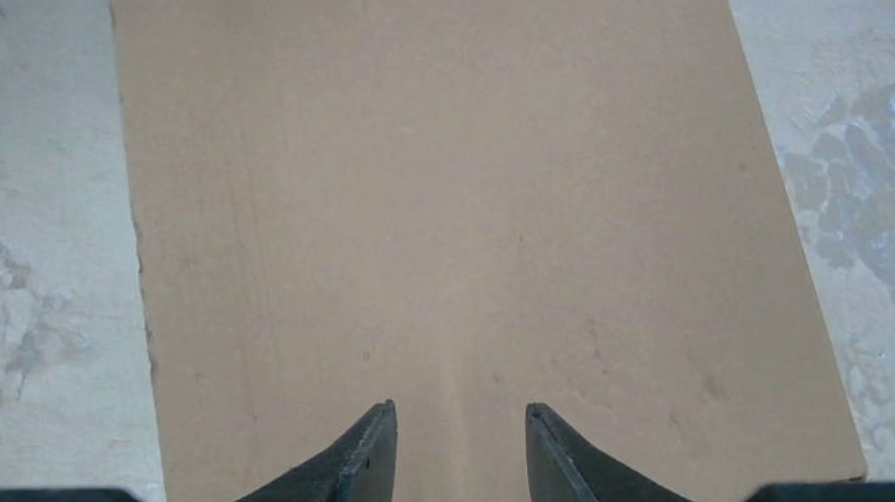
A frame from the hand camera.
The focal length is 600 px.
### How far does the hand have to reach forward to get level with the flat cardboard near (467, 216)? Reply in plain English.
The axial distance from the jaws to the flat cardboard near (467, 216) is 0.087 m.

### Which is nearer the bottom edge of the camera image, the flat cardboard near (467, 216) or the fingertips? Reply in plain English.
The fingertips are nearer the bottom of the camera image than the flat cardboard near (467, 216).

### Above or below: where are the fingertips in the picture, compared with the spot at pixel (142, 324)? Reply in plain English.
In the picture, the fingertips are below the spot at pixel (142, 324).

